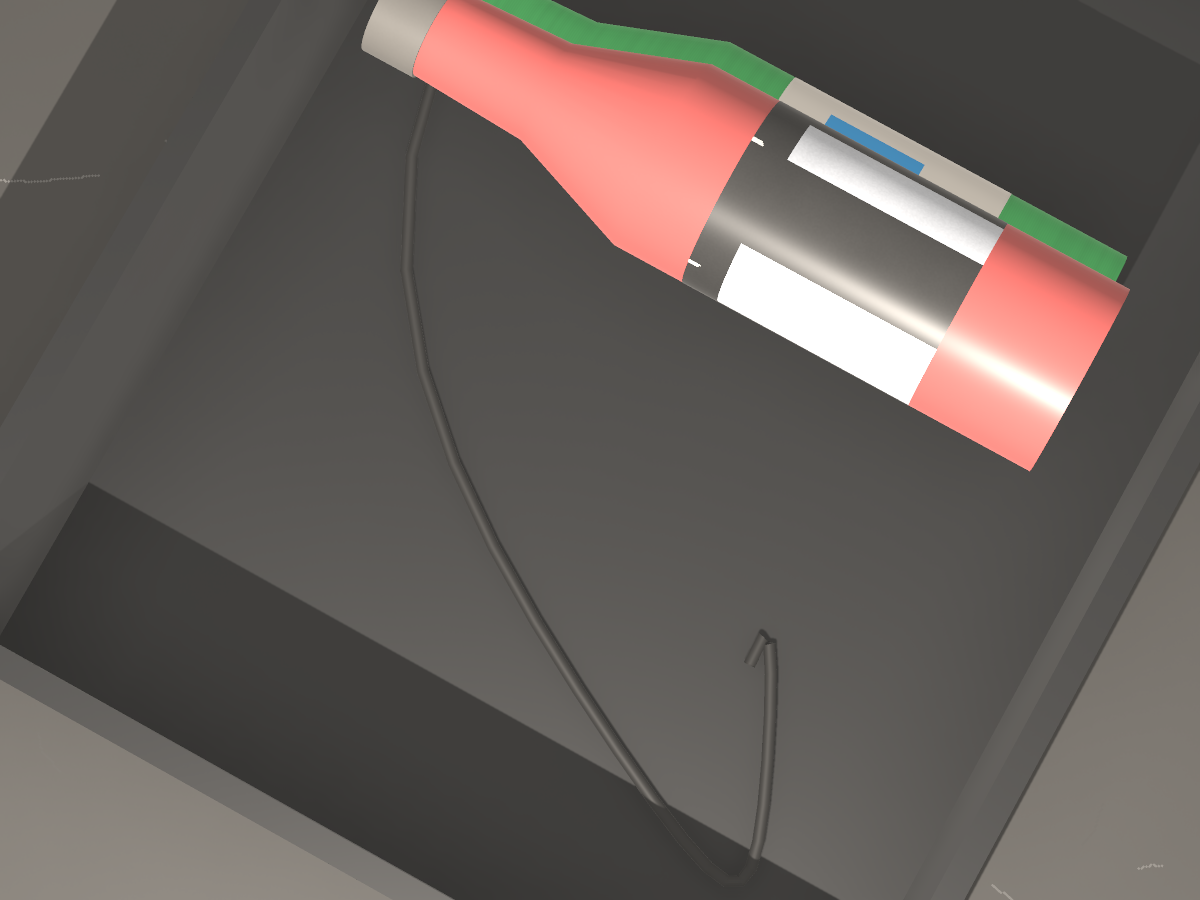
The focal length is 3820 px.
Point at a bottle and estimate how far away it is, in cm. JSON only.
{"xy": [781, 219], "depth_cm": 108.4}
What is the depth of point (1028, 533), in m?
1.19
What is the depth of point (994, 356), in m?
1.08
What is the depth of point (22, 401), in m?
1.08
